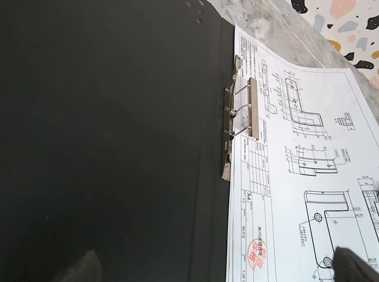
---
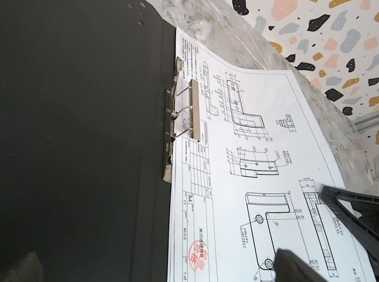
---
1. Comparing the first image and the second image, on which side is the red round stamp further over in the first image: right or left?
right
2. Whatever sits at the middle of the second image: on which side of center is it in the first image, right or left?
right
